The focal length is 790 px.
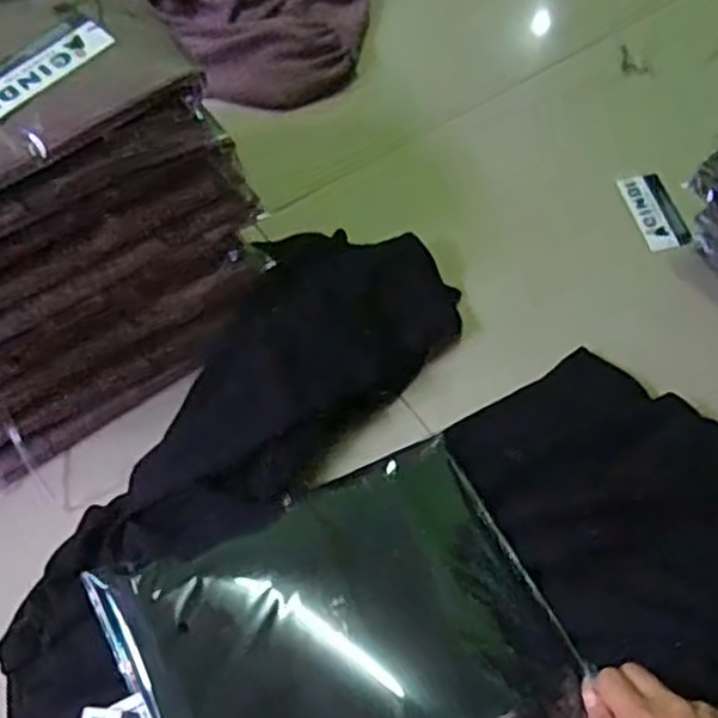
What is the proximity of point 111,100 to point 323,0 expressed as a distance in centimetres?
49.0

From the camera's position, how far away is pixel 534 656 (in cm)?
49.4

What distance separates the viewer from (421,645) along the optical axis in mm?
505

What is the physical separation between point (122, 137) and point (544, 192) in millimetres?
546

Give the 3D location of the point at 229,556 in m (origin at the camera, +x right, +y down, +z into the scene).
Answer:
(-0.087, 0.133, 0.518)

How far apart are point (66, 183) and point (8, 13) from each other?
11.7 centimetres

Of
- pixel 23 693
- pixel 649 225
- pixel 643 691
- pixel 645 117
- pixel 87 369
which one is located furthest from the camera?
pixel 645 117

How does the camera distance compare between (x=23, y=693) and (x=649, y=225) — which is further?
(x=649, y=225)

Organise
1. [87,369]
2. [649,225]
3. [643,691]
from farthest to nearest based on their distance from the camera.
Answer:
1. [649,225]
2. [87,369]
3. [643,691]

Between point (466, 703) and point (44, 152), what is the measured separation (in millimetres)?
424

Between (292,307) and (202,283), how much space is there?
0.073m

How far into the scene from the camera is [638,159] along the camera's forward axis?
35.19 inches

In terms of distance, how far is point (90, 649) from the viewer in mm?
504

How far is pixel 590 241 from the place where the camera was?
0.918m

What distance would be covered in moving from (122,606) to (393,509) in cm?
19.7

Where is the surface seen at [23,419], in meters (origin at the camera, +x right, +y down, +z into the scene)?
(-0.261, 0.050, 0.618)

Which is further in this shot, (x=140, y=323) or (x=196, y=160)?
(x=140, y=323)

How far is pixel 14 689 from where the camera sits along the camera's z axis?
50.4 centimetres

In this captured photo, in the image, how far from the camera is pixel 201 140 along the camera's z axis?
0.546 metres

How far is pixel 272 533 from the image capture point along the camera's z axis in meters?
0.536

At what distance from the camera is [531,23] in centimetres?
90.3

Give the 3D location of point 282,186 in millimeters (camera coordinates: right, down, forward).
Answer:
(-82, -177, 890)

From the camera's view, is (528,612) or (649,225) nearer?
(528,612)
